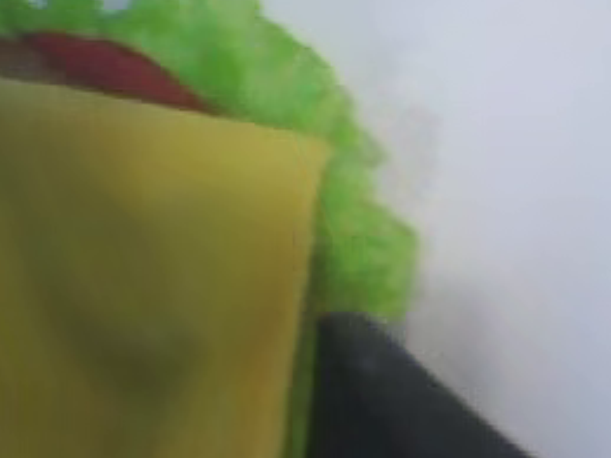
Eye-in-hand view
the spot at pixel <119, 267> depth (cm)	16.6
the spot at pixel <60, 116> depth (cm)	16.6
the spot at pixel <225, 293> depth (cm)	16.4
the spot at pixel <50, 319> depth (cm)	17.0
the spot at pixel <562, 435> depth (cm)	20.2
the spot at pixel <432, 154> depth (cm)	20.0
